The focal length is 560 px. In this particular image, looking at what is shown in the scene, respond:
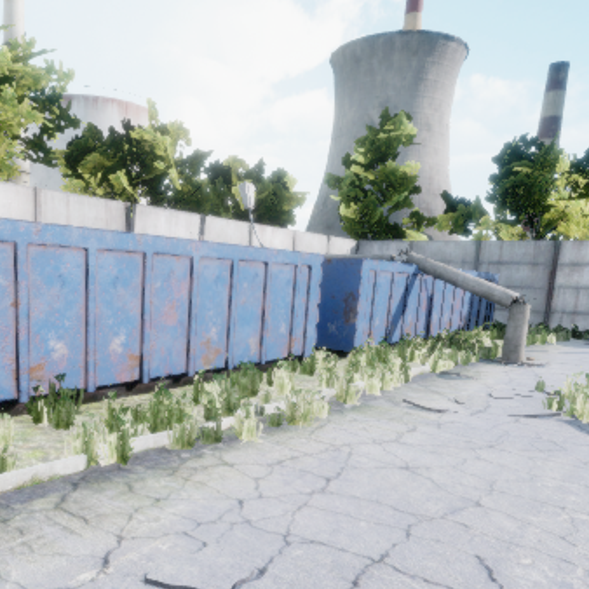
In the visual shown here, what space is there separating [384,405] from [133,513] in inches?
209

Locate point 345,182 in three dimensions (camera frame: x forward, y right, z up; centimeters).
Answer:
(3148, 242, 563)

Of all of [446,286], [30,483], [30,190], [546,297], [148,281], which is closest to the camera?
[30,483]

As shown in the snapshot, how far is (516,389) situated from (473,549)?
283 inches

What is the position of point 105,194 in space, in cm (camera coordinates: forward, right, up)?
(1893, -650, 336)

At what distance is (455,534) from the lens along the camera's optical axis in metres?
4.20

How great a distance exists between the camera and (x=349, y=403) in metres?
8.47

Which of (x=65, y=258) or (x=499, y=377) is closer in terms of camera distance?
(x=65, y=258)

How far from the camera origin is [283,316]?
10846 millimetres

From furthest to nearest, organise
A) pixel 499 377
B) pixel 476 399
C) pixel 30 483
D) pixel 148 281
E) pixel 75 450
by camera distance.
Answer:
pixel 499 377
pixel 476 399
pixel 148 281
pixel 75 450
pixel 30 483

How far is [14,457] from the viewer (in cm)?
480

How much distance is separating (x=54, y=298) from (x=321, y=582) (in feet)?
15.6

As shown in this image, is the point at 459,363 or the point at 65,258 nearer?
the point at 65,258

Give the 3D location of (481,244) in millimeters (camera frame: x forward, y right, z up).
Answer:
(26060, 7680, 1842)

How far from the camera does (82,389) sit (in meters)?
6.48

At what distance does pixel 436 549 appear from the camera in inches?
153

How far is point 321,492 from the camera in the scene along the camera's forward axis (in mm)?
4749

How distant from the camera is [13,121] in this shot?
50.8 ft

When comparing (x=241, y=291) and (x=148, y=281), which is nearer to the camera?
(x=148, y=281)

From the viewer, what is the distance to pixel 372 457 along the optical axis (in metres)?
5.90

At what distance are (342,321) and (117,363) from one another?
6.95m

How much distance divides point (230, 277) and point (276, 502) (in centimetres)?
541

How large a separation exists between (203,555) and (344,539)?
1.09 meters
